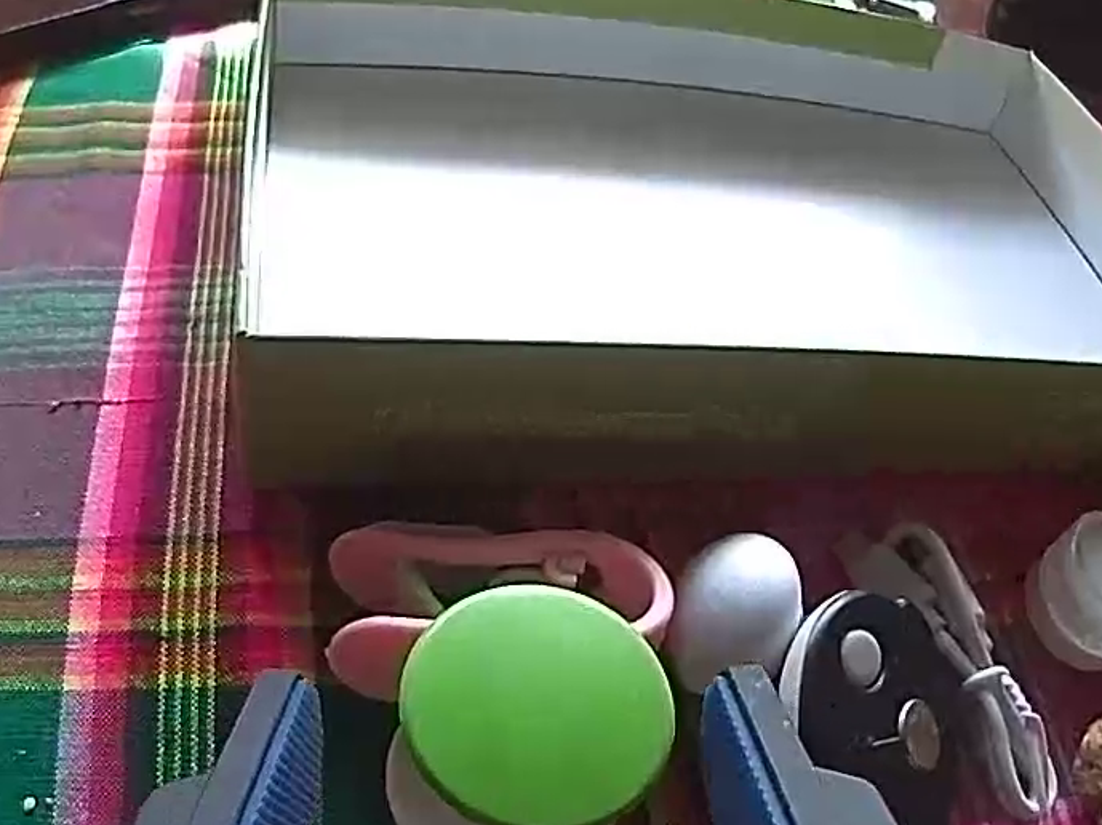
Let's figure out how wide the green lid is.

0.033m.

What's the depth to the green lid?

0.114m.

